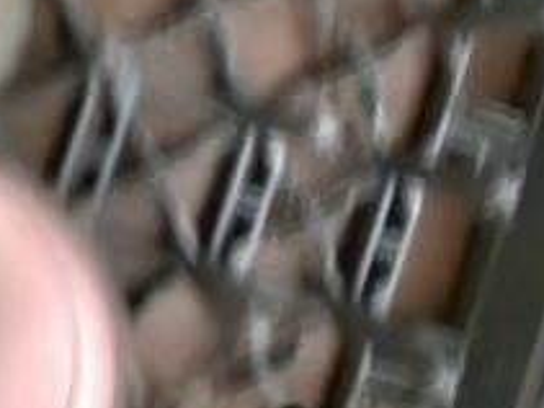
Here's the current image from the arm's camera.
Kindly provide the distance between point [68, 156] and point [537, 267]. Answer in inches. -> 6.1in.
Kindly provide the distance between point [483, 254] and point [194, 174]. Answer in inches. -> 4.3in.
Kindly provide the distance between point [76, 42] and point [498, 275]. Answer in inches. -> 6.4in.
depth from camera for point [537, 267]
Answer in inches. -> 10.9in.
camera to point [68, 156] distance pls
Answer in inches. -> 10.4in.
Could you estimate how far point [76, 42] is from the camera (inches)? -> 10.4in.
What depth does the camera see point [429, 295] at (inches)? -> 12.0in.
